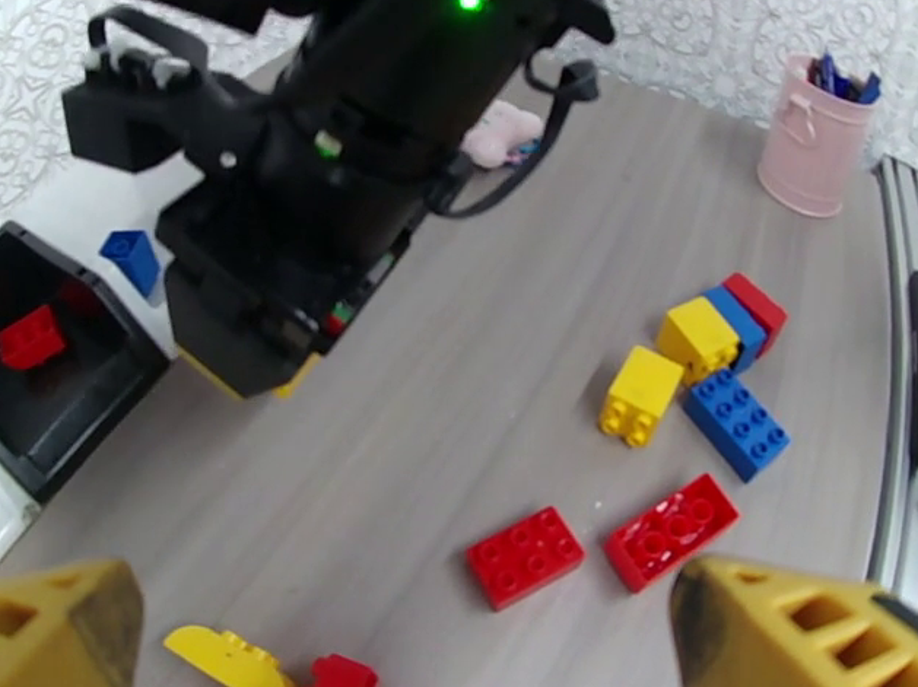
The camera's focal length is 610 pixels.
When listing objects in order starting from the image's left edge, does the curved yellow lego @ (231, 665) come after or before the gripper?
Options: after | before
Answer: before
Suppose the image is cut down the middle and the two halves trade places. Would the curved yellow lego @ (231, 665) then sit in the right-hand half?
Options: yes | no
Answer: yes
